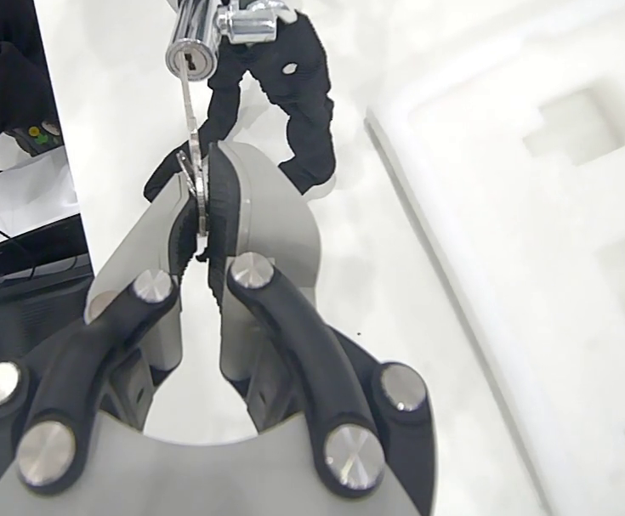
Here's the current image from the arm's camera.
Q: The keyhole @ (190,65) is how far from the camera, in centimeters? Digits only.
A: 13
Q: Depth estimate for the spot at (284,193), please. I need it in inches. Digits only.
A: 4
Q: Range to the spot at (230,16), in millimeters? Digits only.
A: 142
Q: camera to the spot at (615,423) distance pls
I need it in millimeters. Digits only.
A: 270
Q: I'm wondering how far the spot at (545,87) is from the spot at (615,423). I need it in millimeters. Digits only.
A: 194
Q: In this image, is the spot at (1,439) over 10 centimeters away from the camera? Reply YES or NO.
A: NO
